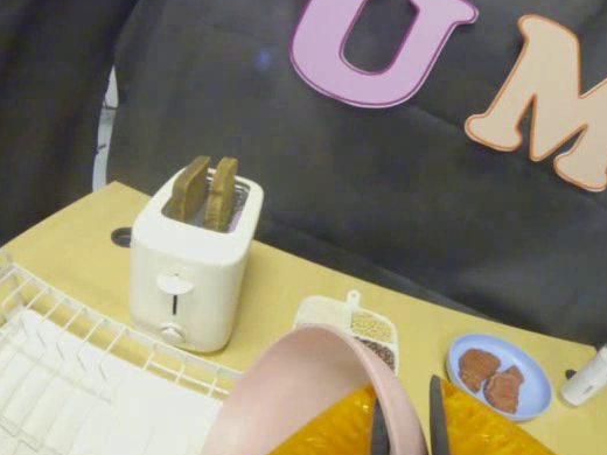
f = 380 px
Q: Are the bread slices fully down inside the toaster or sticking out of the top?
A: Sticking out of the top
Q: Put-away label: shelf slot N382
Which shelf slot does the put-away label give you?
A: Slot N382
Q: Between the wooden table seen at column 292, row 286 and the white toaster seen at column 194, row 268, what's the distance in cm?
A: 27.5
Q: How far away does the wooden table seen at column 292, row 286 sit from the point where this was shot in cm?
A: 62.3
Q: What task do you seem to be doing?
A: Moving a pink dish
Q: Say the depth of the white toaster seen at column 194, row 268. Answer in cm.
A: 37.2
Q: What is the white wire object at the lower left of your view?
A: It looks like a white wire dish rack.
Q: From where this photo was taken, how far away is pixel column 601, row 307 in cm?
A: 67.1
